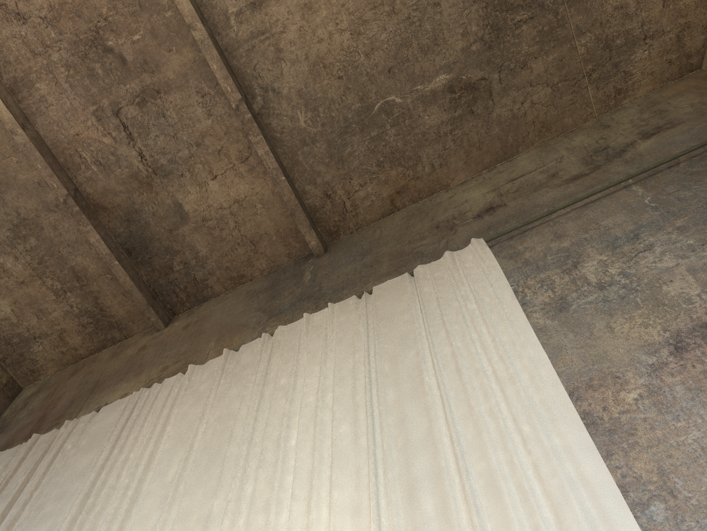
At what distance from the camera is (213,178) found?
10360 millimetres

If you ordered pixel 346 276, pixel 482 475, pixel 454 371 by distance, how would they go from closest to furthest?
pixel 482 475 → pixel 454 371 → pixel 346 276

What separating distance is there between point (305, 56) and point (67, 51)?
350cm

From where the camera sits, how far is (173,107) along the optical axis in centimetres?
995

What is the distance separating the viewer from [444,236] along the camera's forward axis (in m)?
8.76

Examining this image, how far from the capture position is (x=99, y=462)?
7.04 meters

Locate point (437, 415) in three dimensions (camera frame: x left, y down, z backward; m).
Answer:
(-0.69, 1.23, -5.01)

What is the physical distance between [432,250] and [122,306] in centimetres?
597

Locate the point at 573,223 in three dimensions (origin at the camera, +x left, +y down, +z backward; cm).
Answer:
(-253, -47, -732)

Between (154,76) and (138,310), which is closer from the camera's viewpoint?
(154,76)

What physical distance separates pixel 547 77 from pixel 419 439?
6898 mm

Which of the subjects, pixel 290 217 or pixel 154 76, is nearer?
pixel 154 76

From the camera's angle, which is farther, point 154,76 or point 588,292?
point 154,76

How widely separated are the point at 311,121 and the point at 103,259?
4.13 metres

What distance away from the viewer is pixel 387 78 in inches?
386

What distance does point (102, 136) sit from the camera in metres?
10.1

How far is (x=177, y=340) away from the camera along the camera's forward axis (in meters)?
10.1

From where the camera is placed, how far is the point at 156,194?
10.5 meters

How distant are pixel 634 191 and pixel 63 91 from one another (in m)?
8.21

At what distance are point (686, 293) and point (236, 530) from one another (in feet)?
14.0

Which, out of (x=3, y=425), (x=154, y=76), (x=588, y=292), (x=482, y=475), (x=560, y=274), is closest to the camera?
(x=482, y=475)

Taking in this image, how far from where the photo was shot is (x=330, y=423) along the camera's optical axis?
571 centimetres

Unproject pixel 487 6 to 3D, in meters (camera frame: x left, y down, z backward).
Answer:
(-1.91, -3.65, -9.46)
